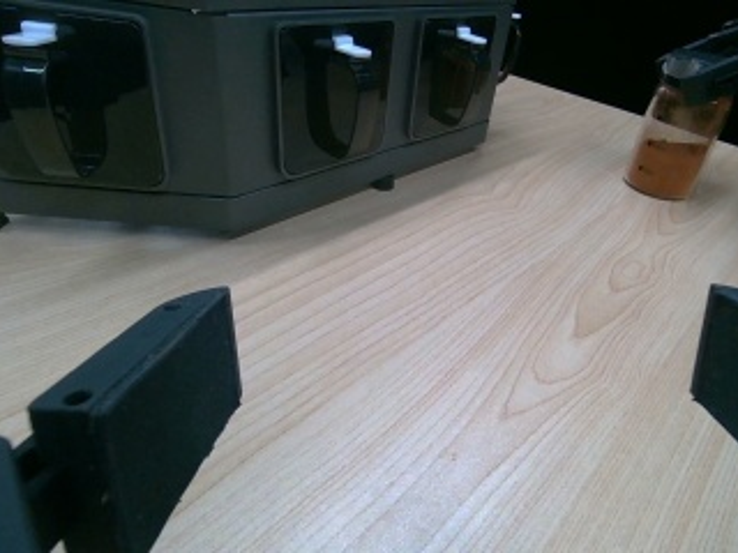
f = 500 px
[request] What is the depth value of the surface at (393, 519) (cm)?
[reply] 19cm
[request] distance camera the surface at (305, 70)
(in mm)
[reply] 305mm
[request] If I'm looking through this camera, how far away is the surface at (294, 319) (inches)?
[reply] 11in
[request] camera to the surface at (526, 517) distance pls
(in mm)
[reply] 189mm
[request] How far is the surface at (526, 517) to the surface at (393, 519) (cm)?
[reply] 5cm
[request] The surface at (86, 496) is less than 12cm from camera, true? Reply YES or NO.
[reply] YES
